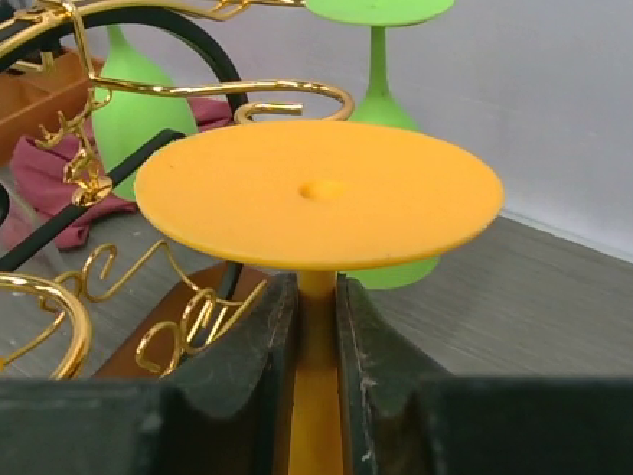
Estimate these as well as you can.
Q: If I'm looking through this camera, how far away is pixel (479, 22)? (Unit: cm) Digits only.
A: 47.8
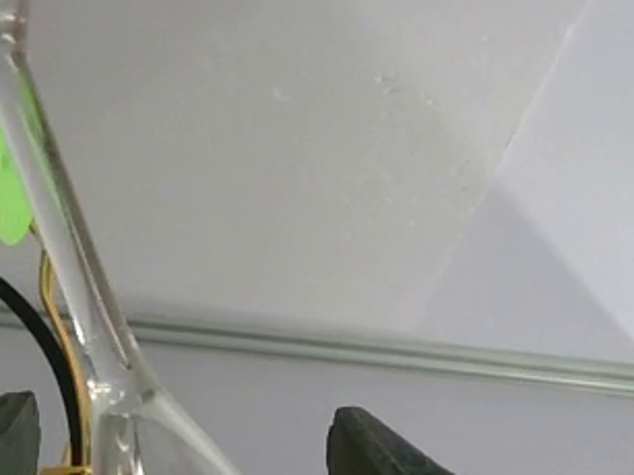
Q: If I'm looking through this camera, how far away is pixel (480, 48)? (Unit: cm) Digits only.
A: 63.2
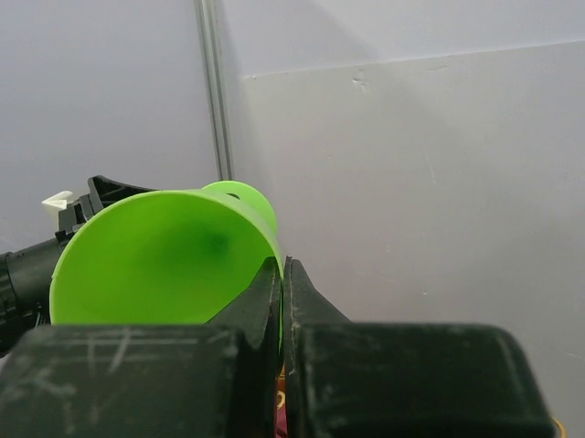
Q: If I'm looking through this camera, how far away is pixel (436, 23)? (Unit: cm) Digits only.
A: 45.2
